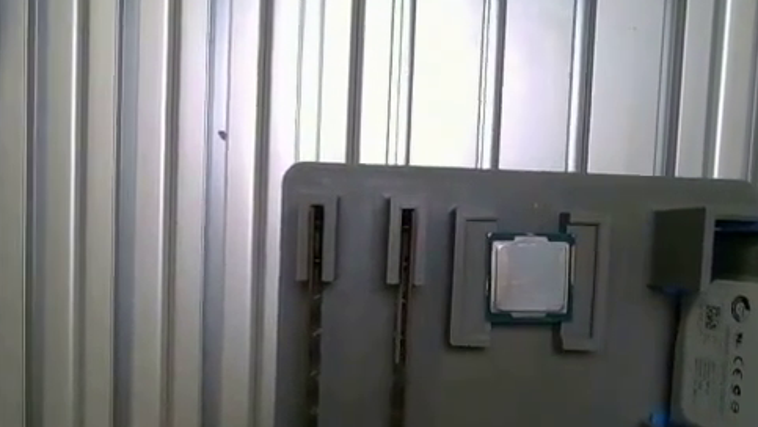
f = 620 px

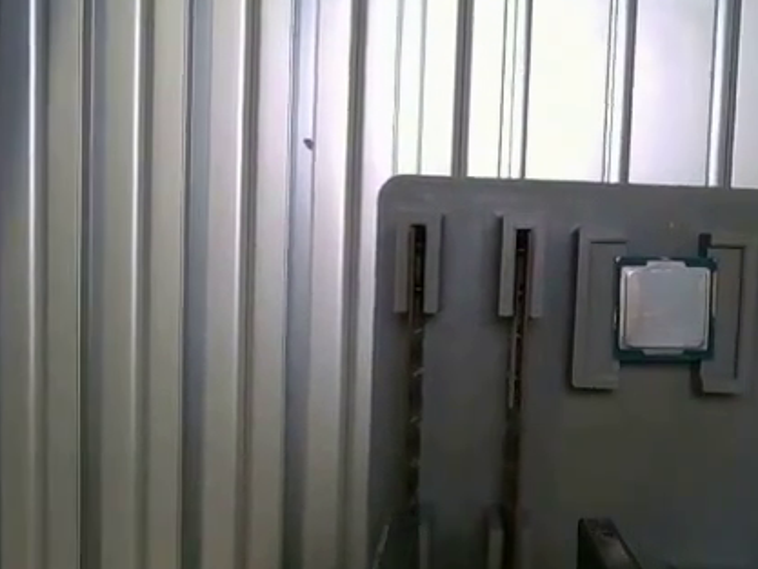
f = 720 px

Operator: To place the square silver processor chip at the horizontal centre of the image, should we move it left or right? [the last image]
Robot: Left
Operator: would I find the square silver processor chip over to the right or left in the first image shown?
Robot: Right
